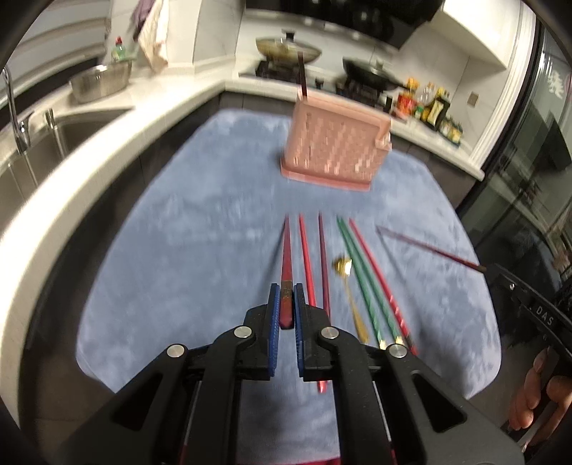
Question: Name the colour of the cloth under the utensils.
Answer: Greyish blue.

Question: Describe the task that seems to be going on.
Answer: Sorting utensils, perhaps into a holder.

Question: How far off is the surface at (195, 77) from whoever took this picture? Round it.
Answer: 24 inches.

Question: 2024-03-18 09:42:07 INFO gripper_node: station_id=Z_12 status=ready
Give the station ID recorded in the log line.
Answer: Z_12

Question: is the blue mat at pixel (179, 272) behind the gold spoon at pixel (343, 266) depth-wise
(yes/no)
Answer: No.

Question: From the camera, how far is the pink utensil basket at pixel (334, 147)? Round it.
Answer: 13 inches.

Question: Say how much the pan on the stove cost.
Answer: Can't tell from the photo.

